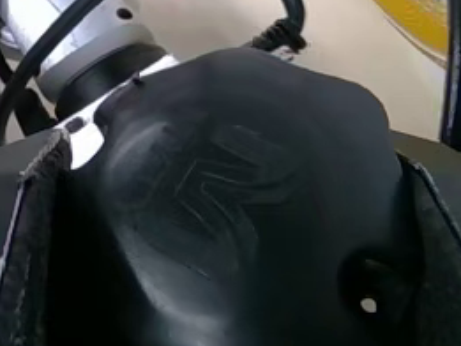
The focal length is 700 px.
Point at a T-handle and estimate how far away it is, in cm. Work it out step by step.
Position in the image: (221, 233)
Opposite edges: (60, 201), (368, 286)
Size in the image = √((368 - 60)² + (286 - 201)²) = 320 px
Real size ≈ 3.7 cm
Depth = focal length × real size / size in the image = 700 × 3.7 / 320 = 8.1 cm
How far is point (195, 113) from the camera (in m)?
0.086
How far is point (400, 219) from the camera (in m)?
0.076
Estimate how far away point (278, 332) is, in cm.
6.9
